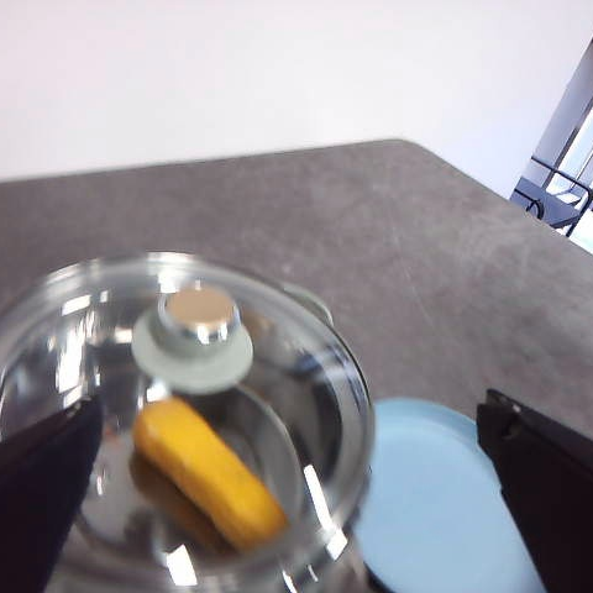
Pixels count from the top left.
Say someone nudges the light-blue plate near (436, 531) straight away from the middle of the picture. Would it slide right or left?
Right.
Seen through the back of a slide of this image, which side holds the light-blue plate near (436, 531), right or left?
Left.
